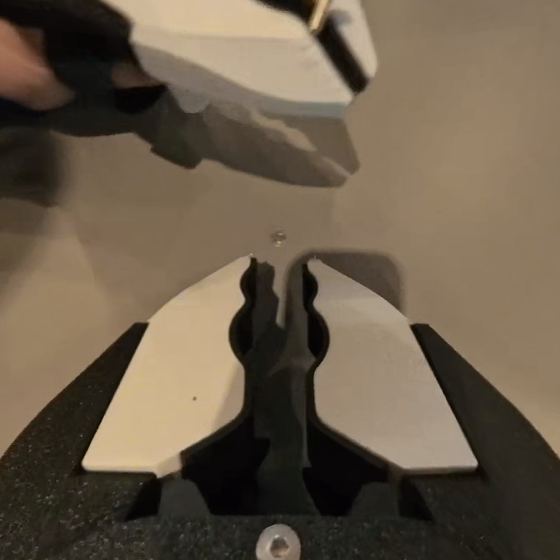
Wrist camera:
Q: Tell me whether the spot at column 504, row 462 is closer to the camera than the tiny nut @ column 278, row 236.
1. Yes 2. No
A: 1
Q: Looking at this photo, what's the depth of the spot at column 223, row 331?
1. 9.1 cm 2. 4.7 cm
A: 1
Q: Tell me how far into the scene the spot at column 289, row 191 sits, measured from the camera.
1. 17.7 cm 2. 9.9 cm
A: 1
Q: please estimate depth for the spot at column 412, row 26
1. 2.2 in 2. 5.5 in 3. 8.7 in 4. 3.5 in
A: 3
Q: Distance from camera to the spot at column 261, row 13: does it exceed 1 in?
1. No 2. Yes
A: 2
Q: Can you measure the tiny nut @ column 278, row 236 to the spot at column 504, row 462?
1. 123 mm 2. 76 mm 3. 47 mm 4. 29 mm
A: 1
